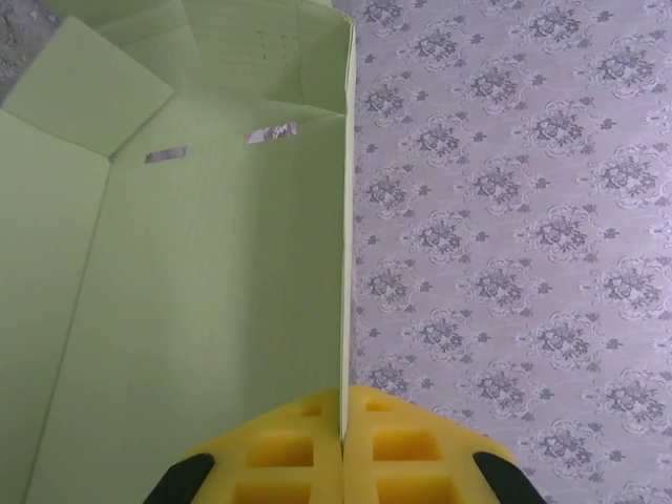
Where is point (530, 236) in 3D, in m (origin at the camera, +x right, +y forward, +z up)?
(0.217, 0.458, 0.018)

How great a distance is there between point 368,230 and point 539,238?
0.197m

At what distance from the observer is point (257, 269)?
0.497 ft

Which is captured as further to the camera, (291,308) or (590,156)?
(590,156)

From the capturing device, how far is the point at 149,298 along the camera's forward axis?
0.484 feet

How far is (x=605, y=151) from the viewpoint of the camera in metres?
0.436

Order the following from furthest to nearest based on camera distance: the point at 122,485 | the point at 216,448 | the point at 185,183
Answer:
the point at 185,183 > the point at 122,485 > the point at 216,448

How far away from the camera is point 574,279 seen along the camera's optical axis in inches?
17.42

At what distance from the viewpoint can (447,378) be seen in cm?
48.4

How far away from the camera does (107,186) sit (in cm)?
16.0

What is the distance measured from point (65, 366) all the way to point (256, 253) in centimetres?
7.8

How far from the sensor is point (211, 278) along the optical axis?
151mm

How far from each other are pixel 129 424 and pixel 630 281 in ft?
1.562

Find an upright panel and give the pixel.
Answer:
[343, 263]

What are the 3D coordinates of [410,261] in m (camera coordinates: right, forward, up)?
(0.088, 0.501, -0.012)

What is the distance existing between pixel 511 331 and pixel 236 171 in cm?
40.1

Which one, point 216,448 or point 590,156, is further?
point 590,156

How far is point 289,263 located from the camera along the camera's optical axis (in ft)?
0.495
